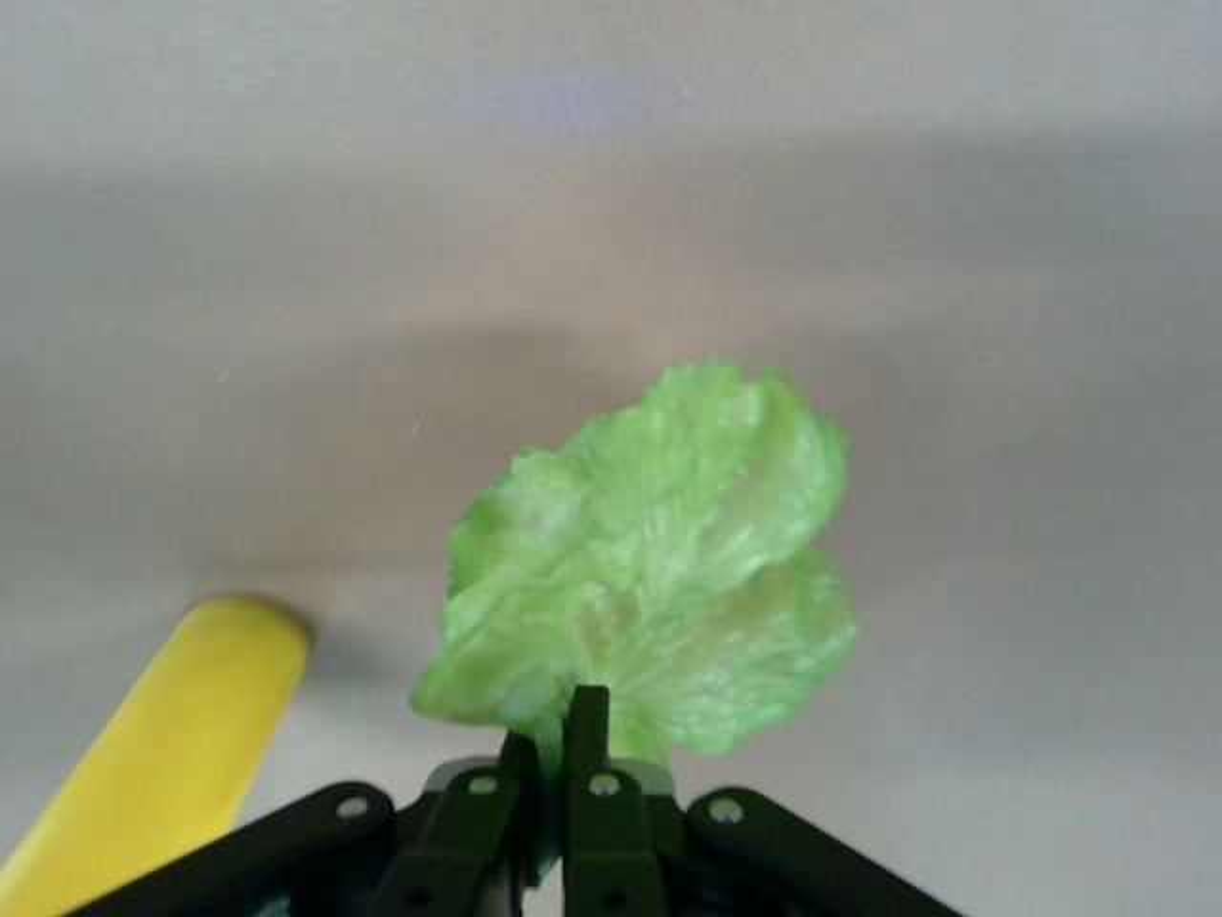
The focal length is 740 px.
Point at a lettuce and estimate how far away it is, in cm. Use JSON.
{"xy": [638, 562], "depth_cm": 15.3}
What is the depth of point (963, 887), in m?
0.356
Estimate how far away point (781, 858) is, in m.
0.098
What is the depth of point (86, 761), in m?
0.211
